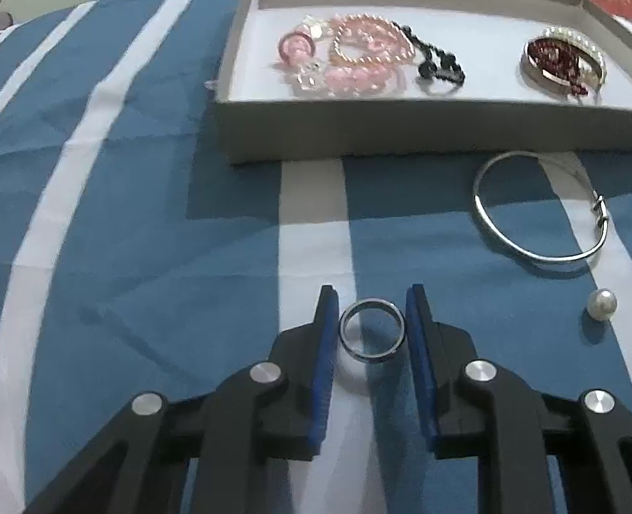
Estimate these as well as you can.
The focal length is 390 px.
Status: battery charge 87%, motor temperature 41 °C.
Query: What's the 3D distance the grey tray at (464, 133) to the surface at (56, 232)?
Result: 0.197 meters
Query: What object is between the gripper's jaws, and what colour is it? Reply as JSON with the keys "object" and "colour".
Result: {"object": "ring", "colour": "silver"}
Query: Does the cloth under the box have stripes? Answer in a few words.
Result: Yes, white stripes.
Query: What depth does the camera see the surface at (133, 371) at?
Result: 0.125 meters
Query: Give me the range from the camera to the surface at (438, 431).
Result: 0.066 meters
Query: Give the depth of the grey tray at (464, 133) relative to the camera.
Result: 0.164 meters
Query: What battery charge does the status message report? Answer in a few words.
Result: 87% charge
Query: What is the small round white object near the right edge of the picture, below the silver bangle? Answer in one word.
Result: Pearl
